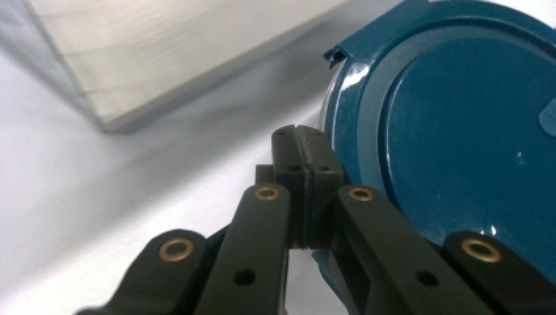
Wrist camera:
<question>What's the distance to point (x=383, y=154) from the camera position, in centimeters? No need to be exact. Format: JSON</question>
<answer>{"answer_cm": 10}</answer>
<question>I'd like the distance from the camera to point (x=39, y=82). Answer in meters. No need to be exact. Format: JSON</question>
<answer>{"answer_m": 0.15}</answer>
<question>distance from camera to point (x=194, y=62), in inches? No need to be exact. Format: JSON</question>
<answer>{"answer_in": 6}</answer>
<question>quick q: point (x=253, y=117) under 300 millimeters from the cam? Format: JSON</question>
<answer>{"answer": true}</answer>
